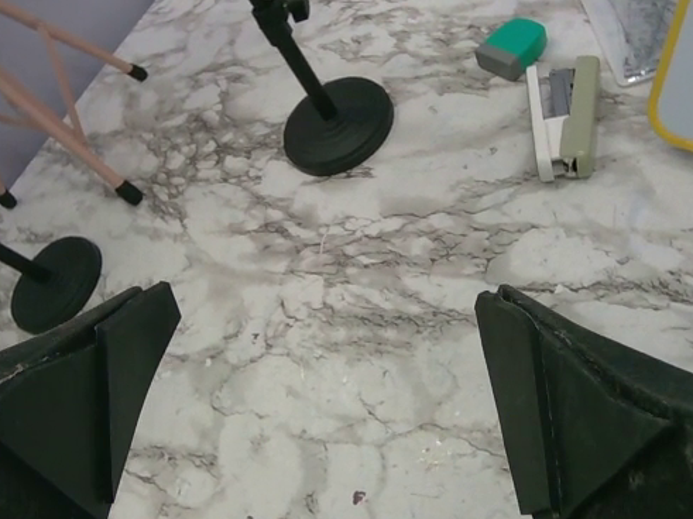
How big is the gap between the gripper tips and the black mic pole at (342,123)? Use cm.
approx. 38.0 centimeters
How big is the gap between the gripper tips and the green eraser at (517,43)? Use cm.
approx. 39.7 centimeters
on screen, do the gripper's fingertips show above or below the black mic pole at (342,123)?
below
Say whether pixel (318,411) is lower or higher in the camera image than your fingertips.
lower
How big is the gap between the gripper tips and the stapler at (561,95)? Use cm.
approx. 33.9 centimeters
